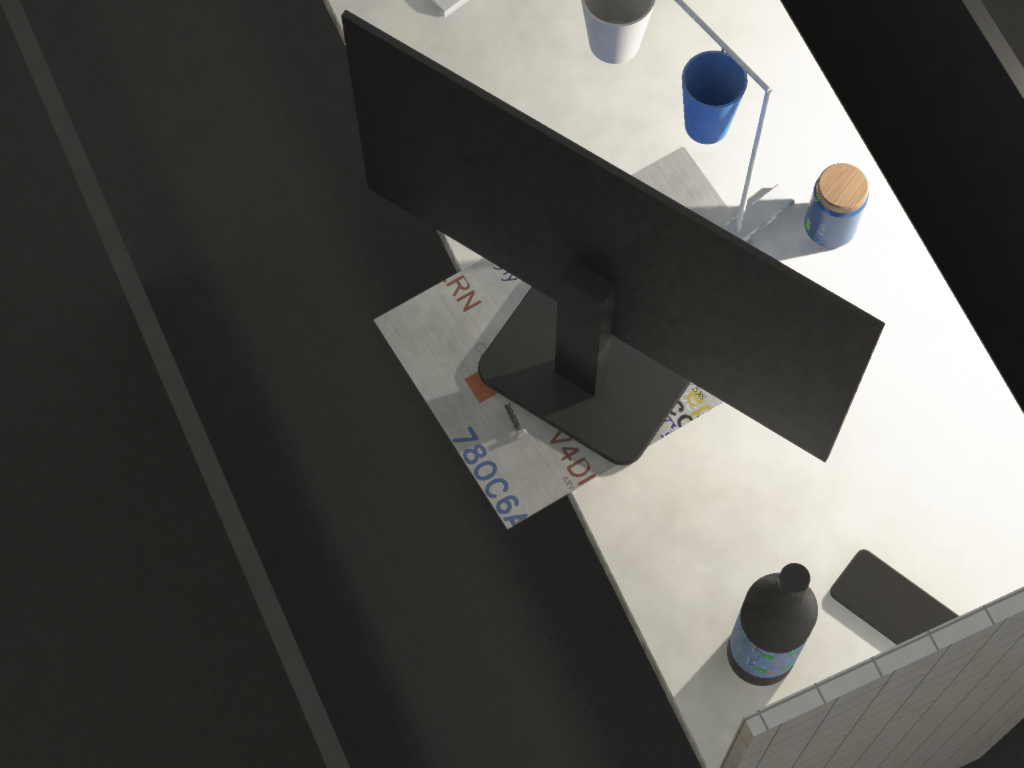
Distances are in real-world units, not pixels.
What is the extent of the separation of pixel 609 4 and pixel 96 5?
1598 mm

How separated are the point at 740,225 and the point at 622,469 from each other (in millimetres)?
328

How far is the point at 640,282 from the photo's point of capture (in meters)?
2.069

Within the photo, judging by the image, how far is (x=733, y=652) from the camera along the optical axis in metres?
2.202

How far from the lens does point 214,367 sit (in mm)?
3334

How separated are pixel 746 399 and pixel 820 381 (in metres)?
0.162

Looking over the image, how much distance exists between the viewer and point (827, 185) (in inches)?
92.16

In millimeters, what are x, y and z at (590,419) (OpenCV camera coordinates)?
(90, 41, 2341)

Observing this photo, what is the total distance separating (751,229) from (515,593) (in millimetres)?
964

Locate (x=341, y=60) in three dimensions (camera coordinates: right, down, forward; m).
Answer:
(-0.296, -0.562, 3.541)

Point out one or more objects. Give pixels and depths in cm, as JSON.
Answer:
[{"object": "phone", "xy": [887, 599], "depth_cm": 226.6}, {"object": "cup", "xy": [712, 89], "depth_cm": 220.2}]

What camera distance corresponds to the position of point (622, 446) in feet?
7.642

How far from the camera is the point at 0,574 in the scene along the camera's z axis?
3.209 metres

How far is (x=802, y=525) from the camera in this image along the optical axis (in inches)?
90.78

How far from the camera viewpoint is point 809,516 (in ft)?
7.577

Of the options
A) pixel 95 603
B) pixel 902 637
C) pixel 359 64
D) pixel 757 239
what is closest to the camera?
pixel 359 64

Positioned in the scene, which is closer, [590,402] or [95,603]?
[590,402]

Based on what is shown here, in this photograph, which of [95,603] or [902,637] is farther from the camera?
[95,603]
